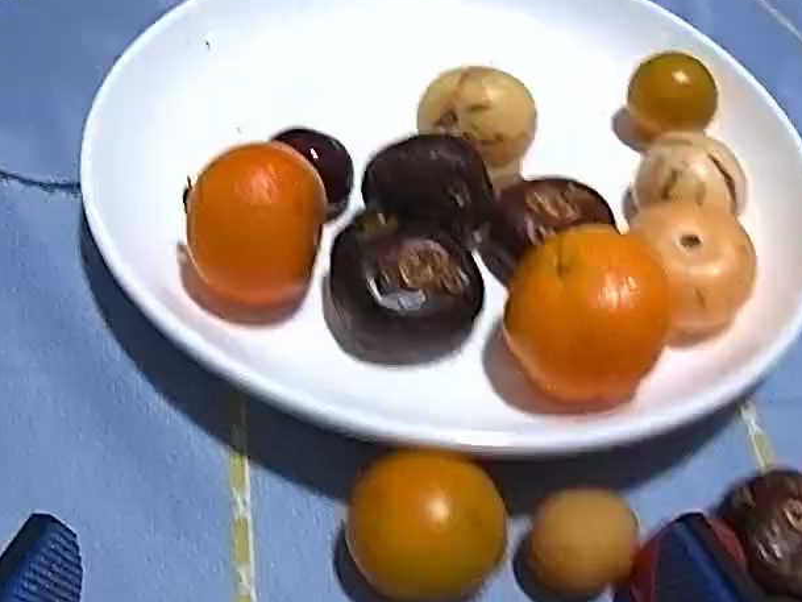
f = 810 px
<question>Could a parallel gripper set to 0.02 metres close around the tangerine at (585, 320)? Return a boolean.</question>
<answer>false</answer>
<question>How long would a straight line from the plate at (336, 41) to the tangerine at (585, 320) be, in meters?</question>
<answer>Estimated: 0.188 metres.</answer>
